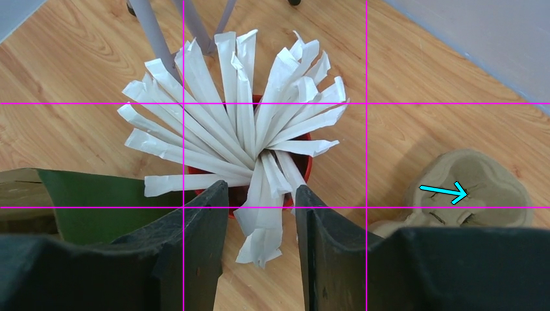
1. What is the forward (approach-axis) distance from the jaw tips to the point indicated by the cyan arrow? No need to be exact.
89 mm
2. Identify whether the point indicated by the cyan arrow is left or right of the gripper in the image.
right
